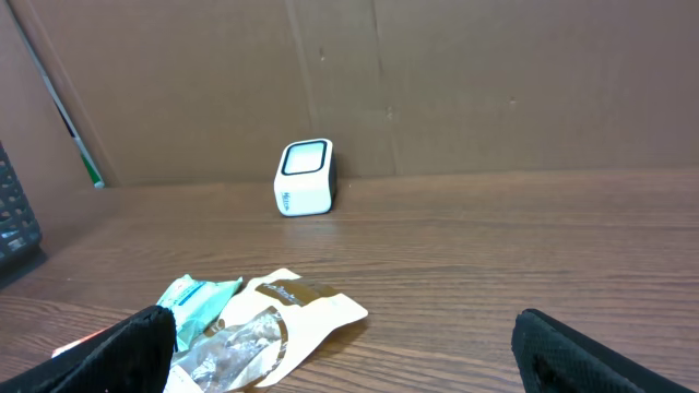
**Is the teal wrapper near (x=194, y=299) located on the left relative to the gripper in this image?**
Yes.

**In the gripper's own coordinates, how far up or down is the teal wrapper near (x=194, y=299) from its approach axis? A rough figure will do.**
Go 0.18 m down.

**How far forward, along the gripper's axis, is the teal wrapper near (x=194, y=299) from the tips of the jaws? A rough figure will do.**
It's 0.22 m.

